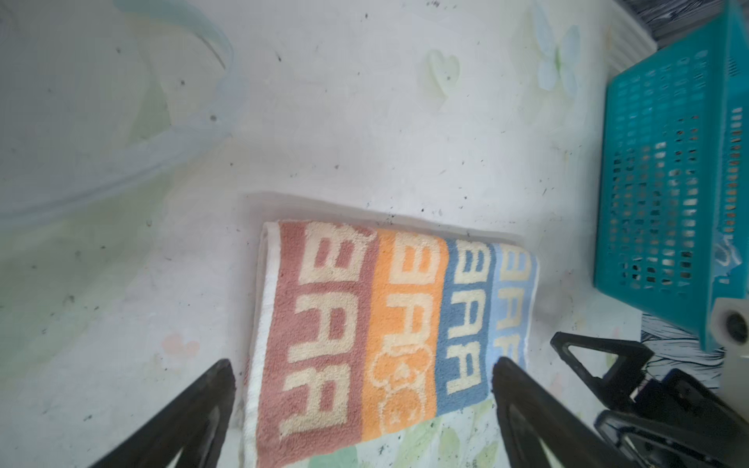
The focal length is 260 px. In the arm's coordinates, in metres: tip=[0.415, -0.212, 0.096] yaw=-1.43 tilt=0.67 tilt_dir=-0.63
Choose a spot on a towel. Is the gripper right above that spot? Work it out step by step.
Towel: at (391, 316)
Spot straight below the gripper: (305, 317)
Error right in the image ~ 0.059 m
Error up in the image ~ -0.008 m
Image right, in the arm's axes = (cos(yaw), sin(yaw)) = (cos(-1.43), sin(-1.43)) = (0.140, -0.990)
Image up, in the arm's axes = (-sin(yaw), cos(yaw)) = (0.990, 0.140)
Move = error right * image right + error up * image up = 0.059 * (0.140, -0.990) + (-0.008) * (0.990, 0.140) = (0.000, -0.060) m
Goal = tip + move = (0.415, -0.212) + (0.000, -0.060) = (0.415, -0.272) m
Length of the move = sqrt(0.000**2 + (-0.060)**2) = 0.060 m
Lined up (within 0.02 m)? 0.060 >= 0.02, so no
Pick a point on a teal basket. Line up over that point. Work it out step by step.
Teal basket: at (672, 259)
Spot straight below the gripper: (305, 317)
Error right in the image ~ 0.399 m
Error up in the image ~ 0.012 m
Image right, in the arm's axes = (cos(yaw), sin(yaw)) = (cos(-1.43), sin(-1.43)) = (0.140, -0.990)
Image up, in the arm's axes = (-sin(yaw), cos(yaw)) = (0.990, 0.140)
Move = error right * image right + error up * image up = 0.399 * (0.140, -0.990) + 0.012 * (0.990, 0.140) = (0.068, -0.393) m
Goal = tip + move = (0.415, -0.212) + (0.068, -0.393) = (0.483, -0.605) m
Length of the move = sqrt(0.068**2 + (-0.393)**2) = 0.399 m
Lined up before the move (within 0.02 m)? 0.399 >= 0.02, so no
